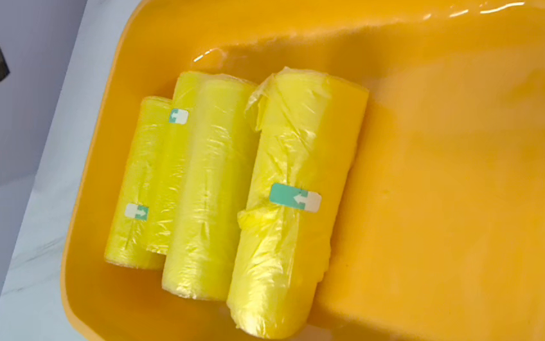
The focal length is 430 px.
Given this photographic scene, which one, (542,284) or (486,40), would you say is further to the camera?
(486,40)

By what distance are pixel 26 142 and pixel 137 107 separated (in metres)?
0.38

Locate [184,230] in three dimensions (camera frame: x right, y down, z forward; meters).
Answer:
(-0.055, 0.035, 0.288)

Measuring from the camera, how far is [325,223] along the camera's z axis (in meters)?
0.25

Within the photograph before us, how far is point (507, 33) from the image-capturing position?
219 mm

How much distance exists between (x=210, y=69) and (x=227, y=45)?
0.089 ft

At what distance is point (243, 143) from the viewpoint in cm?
28.5

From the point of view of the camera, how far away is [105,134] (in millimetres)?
380

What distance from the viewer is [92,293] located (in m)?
0.35

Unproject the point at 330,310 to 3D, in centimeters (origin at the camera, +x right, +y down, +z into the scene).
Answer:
(3.6, 7.8, 26.2)

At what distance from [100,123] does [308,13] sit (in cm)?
19.6

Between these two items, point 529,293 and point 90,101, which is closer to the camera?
point 529,293

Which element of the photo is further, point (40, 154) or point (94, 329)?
point (40, 154)

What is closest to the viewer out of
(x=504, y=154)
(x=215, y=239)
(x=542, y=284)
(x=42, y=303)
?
(x=542, y=284)

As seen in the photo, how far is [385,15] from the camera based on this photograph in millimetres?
271

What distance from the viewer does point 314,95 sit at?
0.790ft

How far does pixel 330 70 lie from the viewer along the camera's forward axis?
0.30m

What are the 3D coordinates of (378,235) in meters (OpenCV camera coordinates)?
(0.063, 0.035, 0.250)

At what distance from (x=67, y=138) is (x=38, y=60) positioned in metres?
0.15

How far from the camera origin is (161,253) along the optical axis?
1.164 ft

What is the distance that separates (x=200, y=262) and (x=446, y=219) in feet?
0.50

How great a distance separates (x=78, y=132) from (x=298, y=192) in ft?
1.42

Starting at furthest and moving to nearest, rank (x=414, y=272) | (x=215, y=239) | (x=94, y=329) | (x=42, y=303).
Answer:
1. (x=42, y=303)
2. (x=94, y=329)
3. (x=215, y=239)
4. (x=414, y=272)
